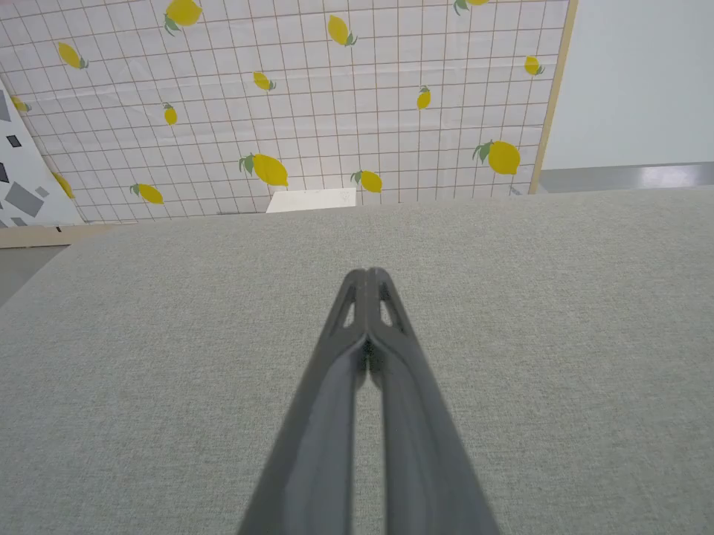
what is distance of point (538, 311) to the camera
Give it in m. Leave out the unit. 0.281
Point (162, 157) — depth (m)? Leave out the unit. 0.918
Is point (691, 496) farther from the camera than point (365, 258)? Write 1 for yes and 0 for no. 0
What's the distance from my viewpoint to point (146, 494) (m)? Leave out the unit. 0.204
